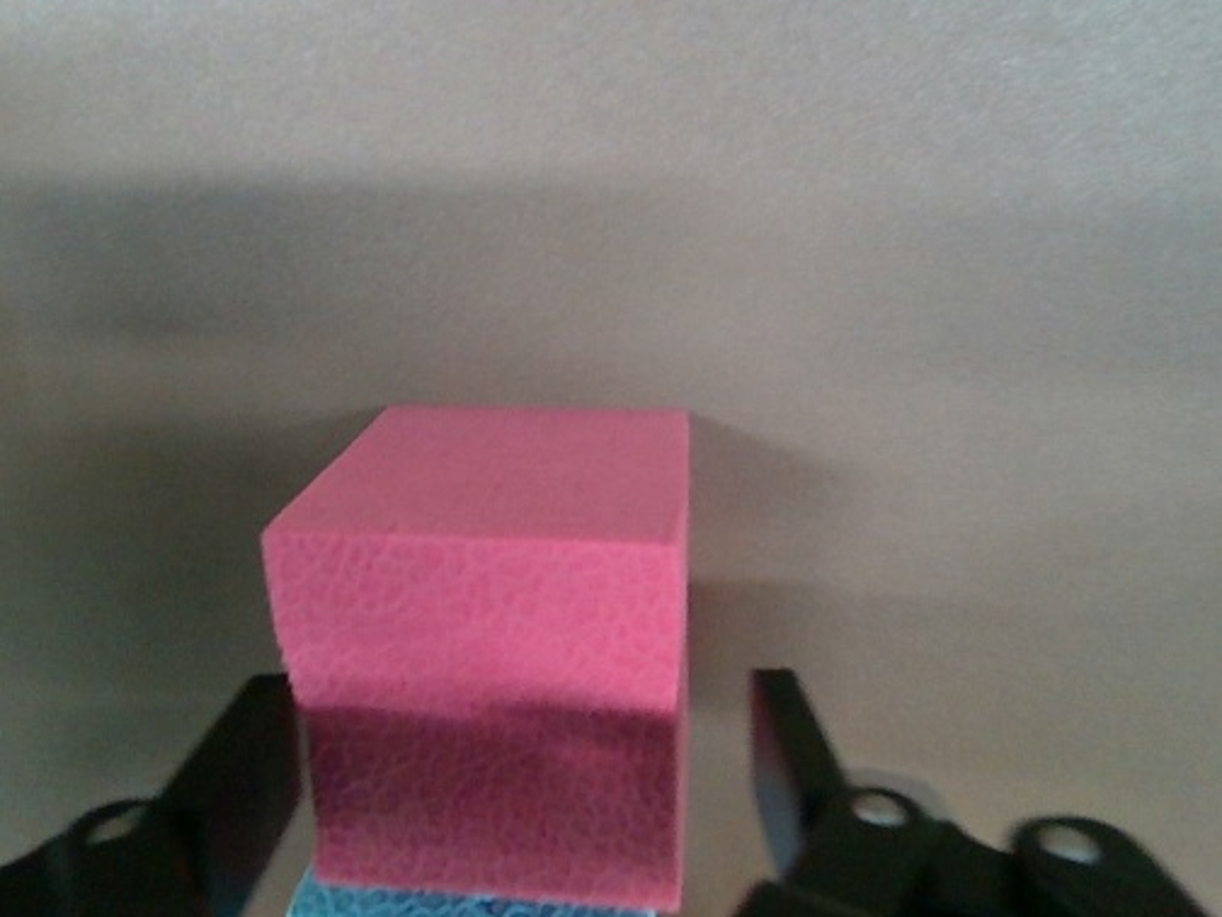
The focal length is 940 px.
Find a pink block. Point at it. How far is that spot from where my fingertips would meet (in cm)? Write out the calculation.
Where the fingertips would meet: pixel (525, 697), depth ≈ 16.4 cm
Pink block: pixel (476, 576), depth ≈ 12.4 cm
Forward = object depth - fingertip depth = 12.4 - 16.4 = -4.0 cm
Right of the fingertips ≈ -0.4 cm
Down from the fingertips ≈ -3.1 cm
Distance = √(forward² + right² + down²) = √((-4.0)² + (-0.4)² + (-3.1)²) = 5.1 cm
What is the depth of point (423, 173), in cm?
17.3
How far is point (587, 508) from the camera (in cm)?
13.2
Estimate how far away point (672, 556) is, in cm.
12.0
